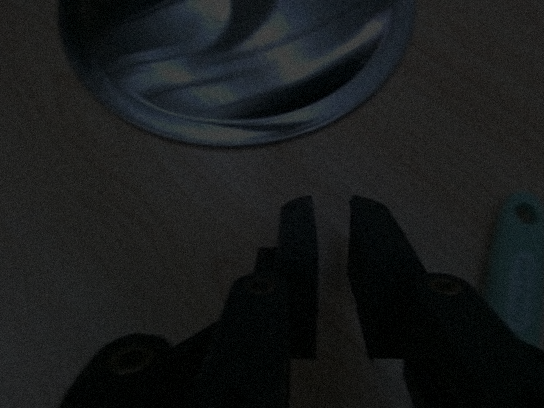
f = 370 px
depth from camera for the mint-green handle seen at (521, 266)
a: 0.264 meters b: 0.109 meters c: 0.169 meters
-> b: 0.109 meters
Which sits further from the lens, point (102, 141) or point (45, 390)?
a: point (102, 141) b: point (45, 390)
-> a: point (102, 141)
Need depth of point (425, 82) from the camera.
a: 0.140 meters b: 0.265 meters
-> a: 0.140 meters
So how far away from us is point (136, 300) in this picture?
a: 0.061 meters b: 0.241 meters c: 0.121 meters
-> c: 0.121 meters
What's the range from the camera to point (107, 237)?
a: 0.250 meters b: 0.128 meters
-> b: 0.128 meters
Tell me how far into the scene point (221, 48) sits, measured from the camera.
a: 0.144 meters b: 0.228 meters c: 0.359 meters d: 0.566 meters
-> a: 0.144 meters
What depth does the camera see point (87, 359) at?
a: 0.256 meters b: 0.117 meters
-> b: 0.117 meters
